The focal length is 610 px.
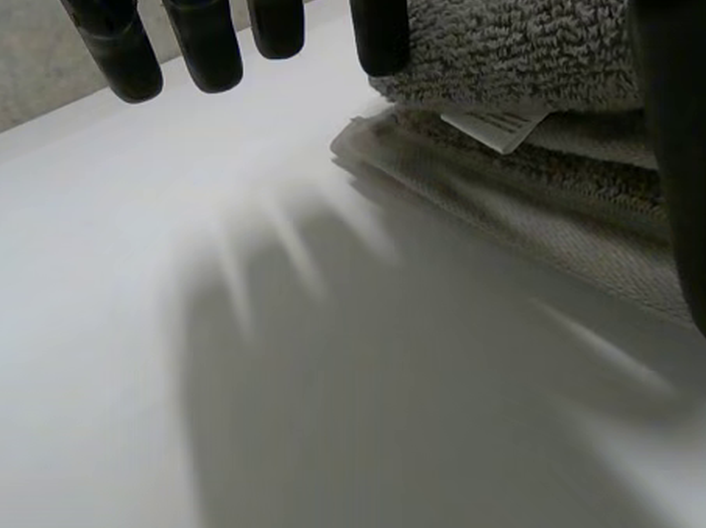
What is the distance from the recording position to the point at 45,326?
239 mm

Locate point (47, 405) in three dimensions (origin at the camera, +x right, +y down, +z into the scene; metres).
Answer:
(-0.095, 0.044, 0.197)

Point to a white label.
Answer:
(490, 126)

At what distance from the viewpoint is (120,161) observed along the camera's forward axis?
38.5 centimetres

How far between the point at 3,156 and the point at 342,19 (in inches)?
11.83

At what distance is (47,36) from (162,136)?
282 millimetres

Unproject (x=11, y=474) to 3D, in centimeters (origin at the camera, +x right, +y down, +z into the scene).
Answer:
(-9.5, 5.8, 17.7)

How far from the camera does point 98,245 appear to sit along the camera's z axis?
28.6cm

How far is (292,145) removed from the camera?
31.3cm

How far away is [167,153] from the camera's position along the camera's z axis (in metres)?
0.37

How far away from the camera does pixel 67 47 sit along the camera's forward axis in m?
0.60

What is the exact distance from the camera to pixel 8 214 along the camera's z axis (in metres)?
0.37

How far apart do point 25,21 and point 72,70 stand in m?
0.06

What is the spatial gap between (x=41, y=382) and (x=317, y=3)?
51.4 cm

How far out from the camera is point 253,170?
11.85 inches
